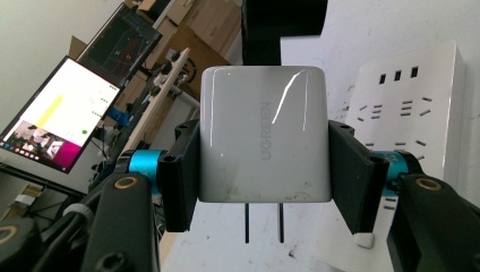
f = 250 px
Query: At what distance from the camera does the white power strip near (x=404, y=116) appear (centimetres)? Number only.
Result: 21.0
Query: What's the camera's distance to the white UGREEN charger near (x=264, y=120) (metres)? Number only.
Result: 0.081
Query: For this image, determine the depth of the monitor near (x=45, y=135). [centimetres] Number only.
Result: 153.9
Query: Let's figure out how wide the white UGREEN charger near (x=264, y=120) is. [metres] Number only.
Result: 0.043
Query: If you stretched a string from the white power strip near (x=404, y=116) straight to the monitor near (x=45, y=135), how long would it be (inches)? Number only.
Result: 75.1
